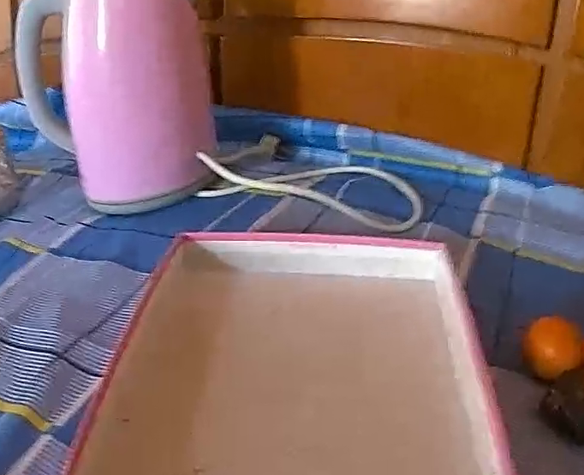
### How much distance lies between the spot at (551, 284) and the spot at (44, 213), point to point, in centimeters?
Around 49 cm

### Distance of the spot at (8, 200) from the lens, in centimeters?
Around 55 cm

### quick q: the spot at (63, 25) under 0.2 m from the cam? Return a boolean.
False

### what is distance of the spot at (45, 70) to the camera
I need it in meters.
Around 0.73 m

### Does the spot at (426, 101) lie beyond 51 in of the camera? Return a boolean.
False

